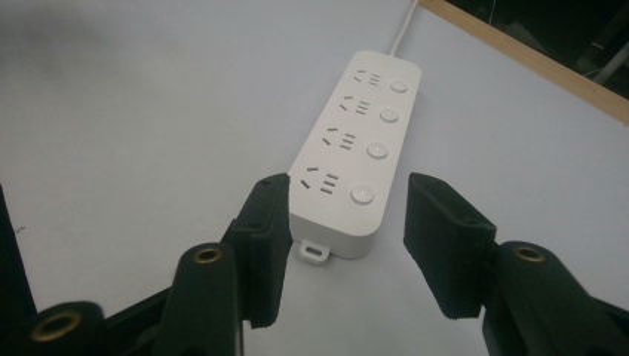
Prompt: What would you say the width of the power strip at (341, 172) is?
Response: 6.6 centimeters

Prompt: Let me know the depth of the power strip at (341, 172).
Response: 21.6 centimeters

